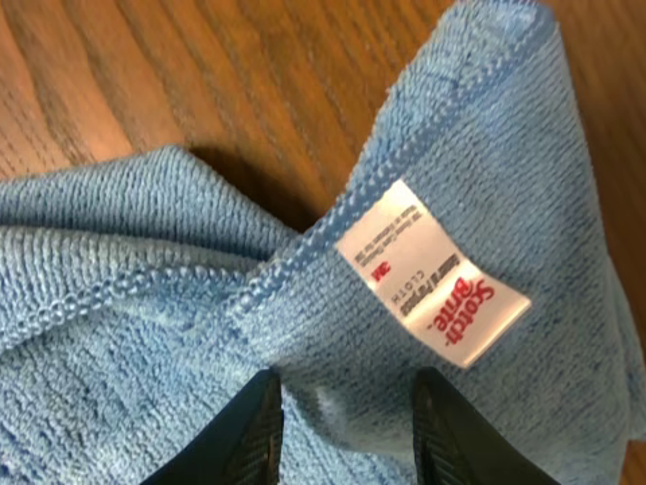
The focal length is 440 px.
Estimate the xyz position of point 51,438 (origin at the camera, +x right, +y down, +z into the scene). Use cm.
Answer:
(-8.7, 6.3, 14.3)

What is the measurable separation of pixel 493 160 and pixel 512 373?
0.184 ft

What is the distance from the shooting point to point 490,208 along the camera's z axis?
0.342 ft

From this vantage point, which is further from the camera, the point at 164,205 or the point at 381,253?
the point at 164,205

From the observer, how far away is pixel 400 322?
10.2 cm

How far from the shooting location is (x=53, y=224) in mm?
136

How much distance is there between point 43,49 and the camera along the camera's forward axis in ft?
0.444

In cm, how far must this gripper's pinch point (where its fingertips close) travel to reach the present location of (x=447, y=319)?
3.2

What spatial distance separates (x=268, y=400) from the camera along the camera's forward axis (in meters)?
0.081

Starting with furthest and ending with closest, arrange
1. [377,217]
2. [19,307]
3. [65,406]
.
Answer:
1. [65,406]
2. [19,307]
3. [377,217]

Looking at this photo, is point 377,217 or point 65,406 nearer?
point 377,217

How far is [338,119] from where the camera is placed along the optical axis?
139 mm

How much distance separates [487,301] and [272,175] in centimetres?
7.5

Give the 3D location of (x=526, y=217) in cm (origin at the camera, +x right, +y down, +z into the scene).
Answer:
(5.1, -0.6, 10.7)

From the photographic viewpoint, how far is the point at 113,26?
0.135 meters

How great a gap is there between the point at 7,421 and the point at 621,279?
0.207 meters

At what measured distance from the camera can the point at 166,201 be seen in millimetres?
134

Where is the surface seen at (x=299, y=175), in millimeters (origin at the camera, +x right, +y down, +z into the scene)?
(-7, -21, 140)

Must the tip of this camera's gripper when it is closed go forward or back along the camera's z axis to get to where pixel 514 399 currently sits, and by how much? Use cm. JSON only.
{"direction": "forward", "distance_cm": 2.1}

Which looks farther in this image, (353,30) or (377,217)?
(353,30)

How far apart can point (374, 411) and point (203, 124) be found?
0.098m

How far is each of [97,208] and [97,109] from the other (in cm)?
3.1

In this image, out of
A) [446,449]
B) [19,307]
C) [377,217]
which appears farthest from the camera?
[19,307]

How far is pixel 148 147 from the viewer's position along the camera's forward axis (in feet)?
0.454

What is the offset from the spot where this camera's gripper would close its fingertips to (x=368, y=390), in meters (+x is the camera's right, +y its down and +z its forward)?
(0.007, 0.001, 0.011)

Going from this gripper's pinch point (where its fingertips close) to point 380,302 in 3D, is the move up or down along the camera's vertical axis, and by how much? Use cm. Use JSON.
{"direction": "up", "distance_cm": 2.1}
